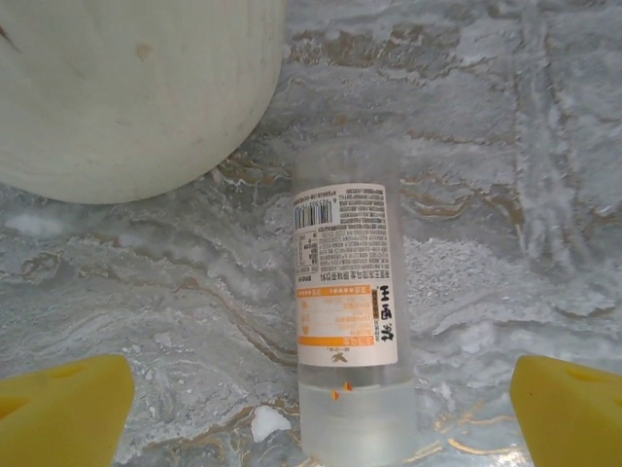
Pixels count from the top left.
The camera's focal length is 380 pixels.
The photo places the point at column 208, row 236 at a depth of 231 millimetres.
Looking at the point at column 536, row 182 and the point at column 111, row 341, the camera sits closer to the point at column 111, row 341.
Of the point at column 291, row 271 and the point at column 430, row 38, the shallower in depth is the point at column 291, row 271.
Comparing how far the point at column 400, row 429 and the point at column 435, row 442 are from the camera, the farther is the point at column 435, row 442.
